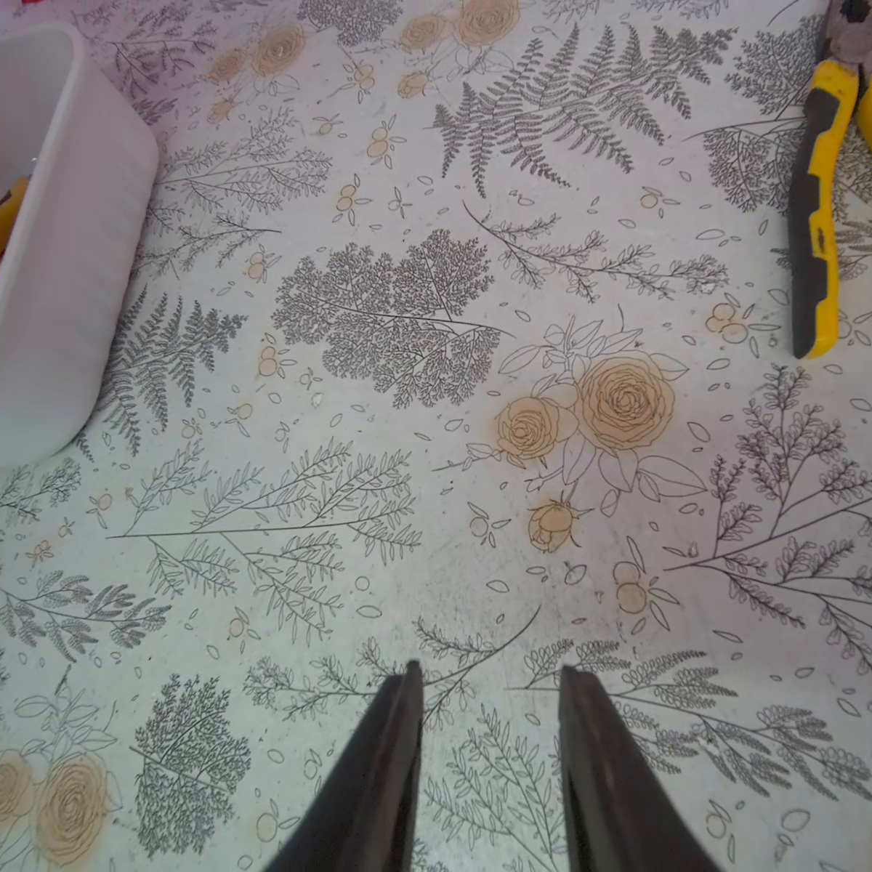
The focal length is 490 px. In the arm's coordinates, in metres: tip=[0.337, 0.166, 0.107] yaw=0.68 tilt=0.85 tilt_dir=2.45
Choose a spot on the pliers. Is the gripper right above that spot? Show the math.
Pliers: at (860, 67)
Where the gripper would land: (542, 669)
Gap right in the picture ≈ 0.143 m
Gap up in the picture ≈ 0.217 m
Picture right, in the arm's axes = (cos(yaw), sin(yaw)) = (cos(0.68), sin(0.68)) = (0.778, 0.629)
Picture up, in the arm's axes = (-sin(yaw), cos(yaw)) = (-0.629, 0.778)
Move = gap right × picture right + gap up × picture up = 0.143 × (0.778, 0.629) + 0.217 × (-0.629, 0.778) = (-0.025, 0.259) m
Goal = tip + move = (0.337, 0.166) + (-0.025, 0.259) = (0.312, 0.425) m
Distance to move = √((-0.025)² + 0.259²) = 0.260 m
Lined up (within 0.02 m)? 0.260 ≥ 0.02, so no
